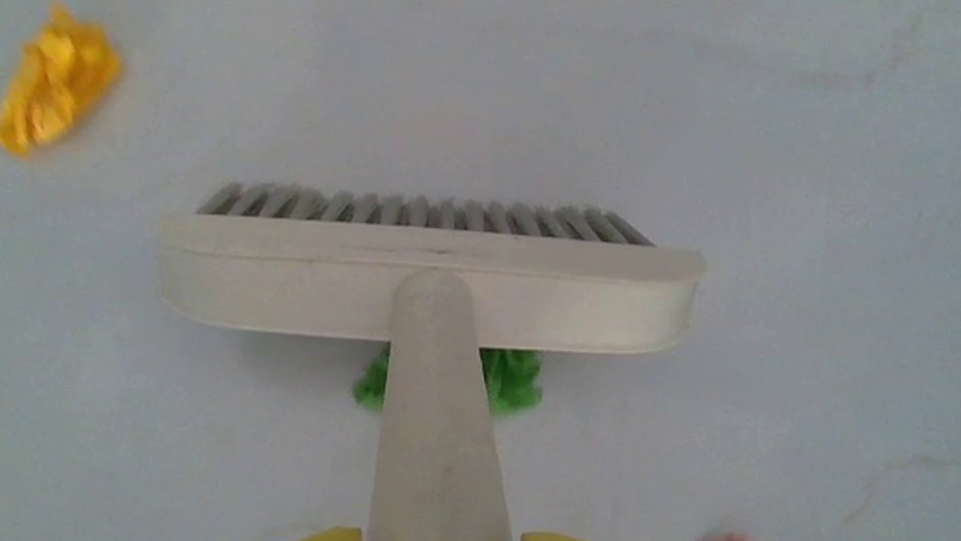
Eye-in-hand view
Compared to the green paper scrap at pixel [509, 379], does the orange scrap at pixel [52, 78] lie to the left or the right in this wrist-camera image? Left
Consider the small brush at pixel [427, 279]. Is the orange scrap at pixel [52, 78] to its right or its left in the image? Left
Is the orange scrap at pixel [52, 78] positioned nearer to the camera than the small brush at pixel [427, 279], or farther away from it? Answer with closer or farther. Farther
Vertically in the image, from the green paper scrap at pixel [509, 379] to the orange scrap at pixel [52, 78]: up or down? Up
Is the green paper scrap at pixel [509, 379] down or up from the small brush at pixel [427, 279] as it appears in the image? Down
